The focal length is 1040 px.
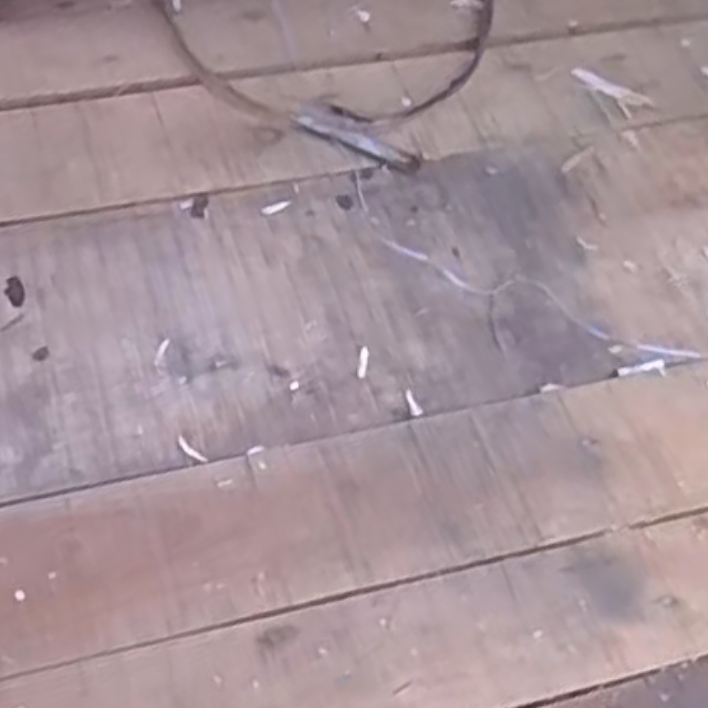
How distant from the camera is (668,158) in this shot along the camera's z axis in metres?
0.753

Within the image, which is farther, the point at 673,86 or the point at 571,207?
the point at 673,86

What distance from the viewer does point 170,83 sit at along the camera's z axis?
2.482 feet

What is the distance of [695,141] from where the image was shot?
77.3 centimetres

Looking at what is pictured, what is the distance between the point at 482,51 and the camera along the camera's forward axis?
0.809m

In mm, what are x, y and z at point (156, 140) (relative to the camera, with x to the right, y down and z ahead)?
(-141, -153, 736)

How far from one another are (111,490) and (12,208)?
22.2cm

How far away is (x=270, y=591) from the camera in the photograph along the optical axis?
1.730 ft

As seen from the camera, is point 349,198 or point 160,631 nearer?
point 160,631

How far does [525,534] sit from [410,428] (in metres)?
0.087

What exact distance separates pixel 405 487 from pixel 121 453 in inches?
6.25

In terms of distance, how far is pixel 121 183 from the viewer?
69.4cm

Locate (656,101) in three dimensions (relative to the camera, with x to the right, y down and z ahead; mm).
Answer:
(229, -191, 797)

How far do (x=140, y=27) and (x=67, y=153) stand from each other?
15.0 cm

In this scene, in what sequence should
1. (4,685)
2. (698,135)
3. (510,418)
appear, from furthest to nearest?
(698,135)
(510,418)
(4,685)

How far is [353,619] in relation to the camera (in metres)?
0.523

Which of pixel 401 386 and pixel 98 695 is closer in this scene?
pixel 98 695

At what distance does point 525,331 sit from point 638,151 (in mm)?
190

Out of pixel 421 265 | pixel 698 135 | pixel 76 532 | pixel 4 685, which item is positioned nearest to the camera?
pixel 4 685

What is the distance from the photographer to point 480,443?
1.949 feet

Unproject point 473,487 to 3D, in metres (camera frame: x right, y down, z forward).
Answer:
(0.066, 0.074, 0.577)

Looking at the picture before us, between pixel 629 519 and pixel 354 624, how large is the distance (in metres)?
0.166

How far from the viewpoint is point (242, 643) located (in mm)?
509
